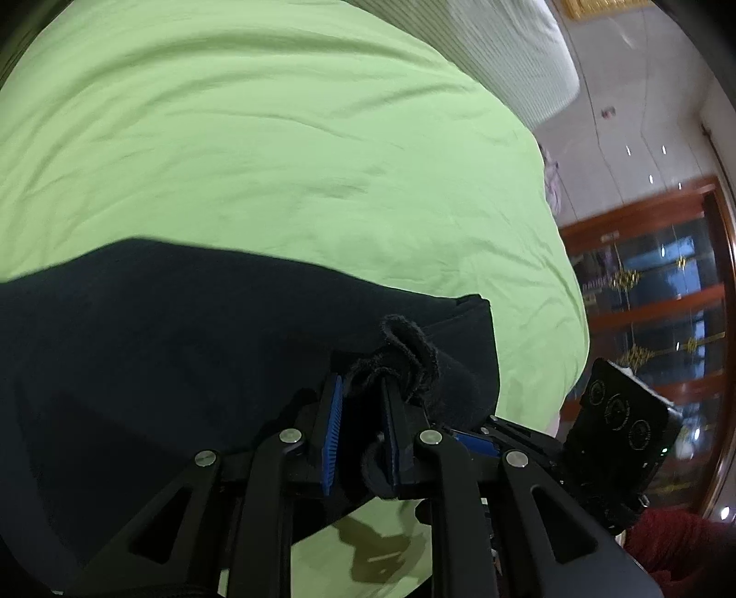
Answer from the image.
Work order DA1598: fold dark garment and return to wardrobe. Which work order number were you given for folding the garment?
DA1598

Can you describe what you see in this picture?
My gripper is holding a bunched-up part of a dark piece of fabric lying on a light green sheet, with a tiled floor and a wooden-framed glass door in the background.

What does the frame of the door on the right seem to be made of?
It looks like reddish-brown wood.

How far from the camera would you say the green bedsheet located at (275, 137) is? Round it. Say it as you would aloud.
nineteen centimetres

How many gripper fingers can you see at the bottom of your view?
Two fingers.

